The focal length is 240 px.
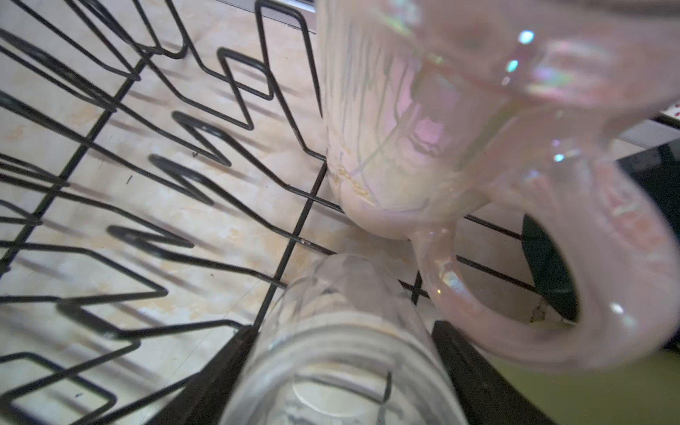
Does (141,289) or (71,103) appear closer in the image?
(141,289)

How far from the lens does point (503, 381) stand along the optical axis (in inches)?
2.55

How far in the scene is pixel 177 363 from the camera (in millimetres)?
145

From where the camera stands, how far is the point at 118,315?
5.91 inches

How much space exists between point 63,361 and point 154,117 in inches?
6.21

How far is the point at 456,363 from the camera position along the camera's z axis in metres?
0.077

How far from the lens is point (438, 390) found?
0.199 ft

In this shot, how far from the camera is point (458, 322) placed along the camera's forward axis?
0.278 ft

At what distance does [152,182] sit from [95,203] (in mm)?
38

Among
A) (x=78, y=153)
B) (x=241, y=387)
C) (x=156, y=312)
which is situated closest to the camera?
(x=241, y=387)

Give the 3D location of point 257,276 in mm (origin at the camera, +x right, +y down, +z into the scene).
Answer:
(-58, 42, 157)

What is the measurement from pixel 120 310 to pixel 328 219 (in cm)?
14.3

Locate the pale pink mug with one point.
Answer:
(404, 128)

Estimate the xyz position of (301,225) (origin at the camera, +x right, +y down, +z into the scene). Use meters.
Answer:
(-0.030, 0.012, 0.166)

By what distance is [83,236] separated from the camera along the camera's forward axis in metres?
0.160

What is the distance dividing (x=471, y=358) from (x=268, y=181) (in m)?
0.150

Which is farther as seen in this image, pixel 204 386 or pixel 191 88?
pixel 191 88

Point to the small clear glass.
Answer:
(342, 353)

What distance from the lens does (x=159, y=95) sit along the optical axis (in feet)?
0.608
